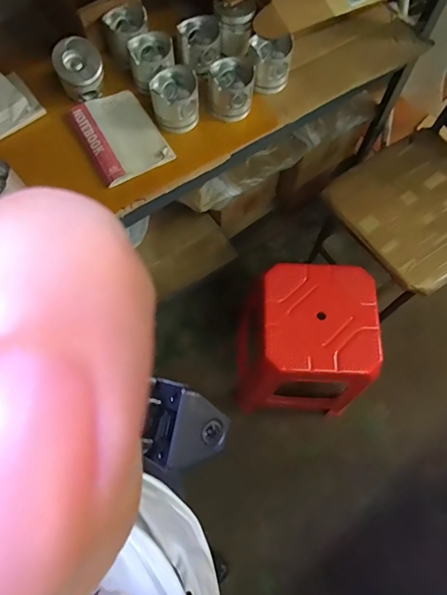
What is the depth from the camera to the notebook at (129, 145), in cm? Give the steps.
Edge pixels: (97, 98), (141, 174)
True size parallel to the image plane ≈ 17.6 cm
Apparent size = √((141 − 97)² + (174 − 98)²) = 88 px
Focal length ≈ 400 px
Distance from the camera = focal length × true size ÷ apparent size = 400 × 17.6 ÷ 88 = 80.0 cm
